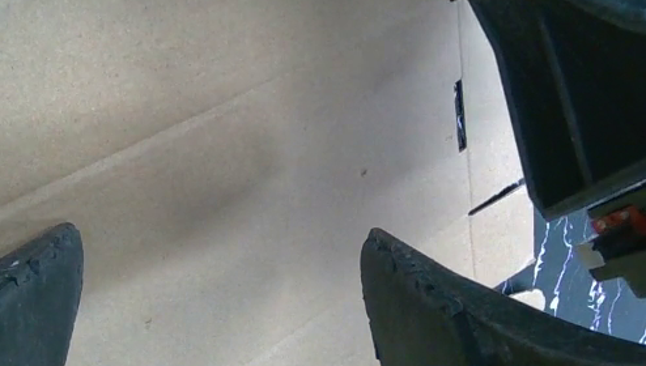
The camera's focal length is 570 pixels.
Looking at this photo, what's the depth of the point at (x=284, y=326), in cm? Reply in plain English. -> The point at (x=284, y=326) appears at a camera distance of 20.2 centimetres.
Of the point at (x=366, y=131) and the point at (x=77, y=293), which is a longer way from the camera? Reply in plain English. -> Of the point at (x=366, y=131) and the point at (x=77, y=293), the camera is farther from the point at (x=366, y=131).
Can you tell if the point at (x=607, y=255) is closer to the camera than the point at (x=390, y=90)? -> yes
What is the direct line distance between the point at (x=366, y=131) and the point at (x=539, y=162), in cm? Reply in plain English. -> Taking depth into account, the point at (x=366, y=131) and the point at (x=539, y=162) are 5.7 centimetres apart.
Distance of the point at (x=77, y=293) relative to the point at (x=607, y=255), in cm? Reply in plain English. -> A string stretched from the point at (x=607, y=255) to the point at (x=77, y=293) would measure 13.2 centimetres.
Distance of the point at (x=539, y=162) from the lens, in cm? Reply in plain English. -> From where the picture was taken, the point at (x=539, y=162) is about 16.7 centimetres away.
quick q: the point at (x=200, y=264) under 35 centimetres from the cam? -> yes
